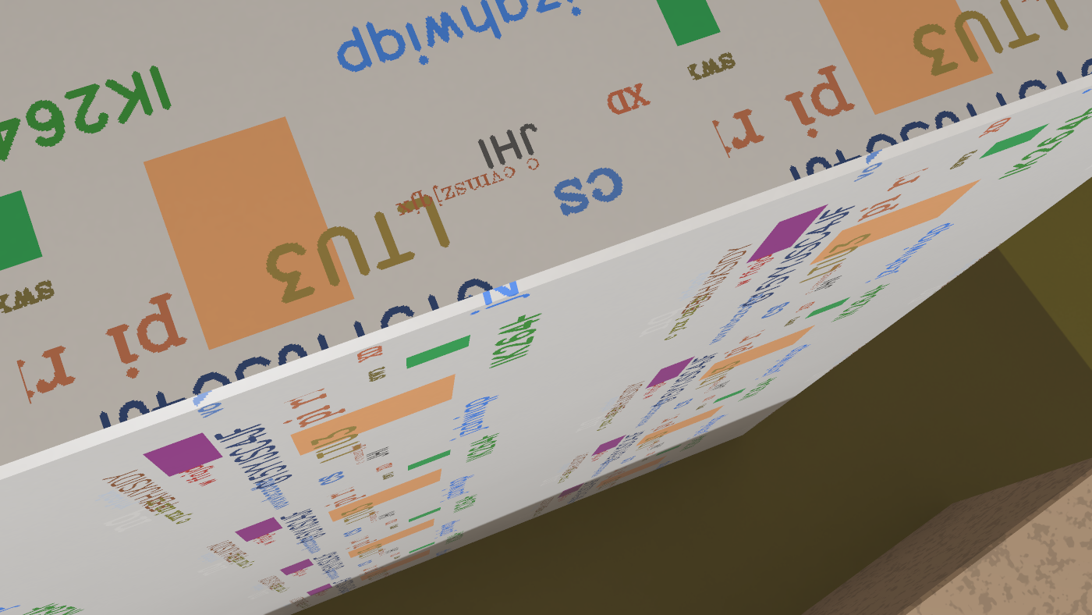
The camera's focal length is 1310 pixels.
Input: If you measured straight from the point at x=965, y=1 to the point at x=477, y=311 with a ruler, what would you get? (Unit: cm) Answer in a sentence.
Output: A string stretched from the point at x=965, y=1 to the point at x=477, y=311 would measure 5 cm.
Input: Is the point at x=477, y=311 nearer than 5 cm to the camera or not? Yes or no?
Output: no
Input: Give me the range from the camera to the point at x=965, y=1. (Unit: cm) Answer in a sentence.
Output: The distance between the lens and the point at x=965, y=1 is 12 cm.
Input: Tell me the distance from the viewpoint to the point at x=761, y=207. (Unit: cm) Answer in a sentence.
Output: The depth at the point at x=761, y=207 is 11 cm.
Input: As seen in the photo, which lies farther from the camera: the point at x=492, y=580 or the point at x=793, y=244? Answer in a sentence.
Output: Depth comparison of the point at x=492, y=580 and the point at x=793, y=244: the farther is the point at x=492, y=580.
Input: I want to know how far the point at x=806, y=367 is from the camera. (Unit: cm) Answer in a sentence.
Output: The point at x=806, y=367 has a depth from the camera of 24 cm.
